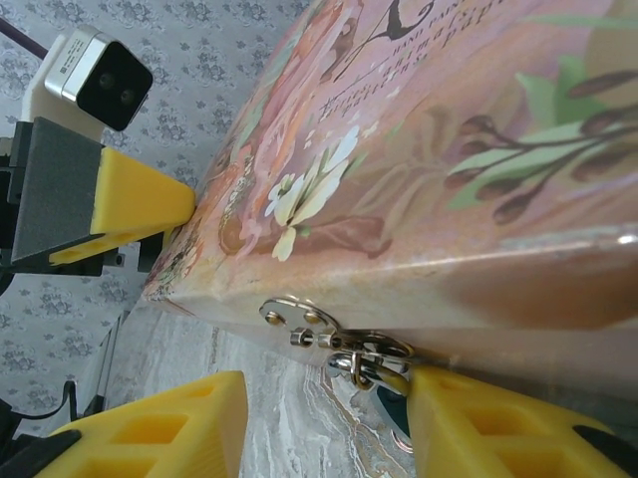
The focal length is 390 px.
Estimate how far the pink box at <429, 169> lies from the metal clasp at <293, 322> in the physical scene. A rough figure will do.
About 5 cm.
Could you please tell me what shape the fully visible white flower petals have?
The petals are elongated and rounded, a bit like slender ovals.
Estimate the true distance between the spot at <280, 162> and the spot at <125, 414>. A rough figure will do.
About 7 cm.
Compute the depth of the spot at <125, 414> in camera coordinates. A rough figure will do.
About 7 cm.
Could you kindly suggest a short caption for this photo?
Robot grippers beside a floral box
What is the distance between the camera and the pink box at <429, 169>? A rough figure will do.
About 5 cm.
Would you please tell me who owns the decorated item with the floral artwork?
Sorry, the photo can't show that.
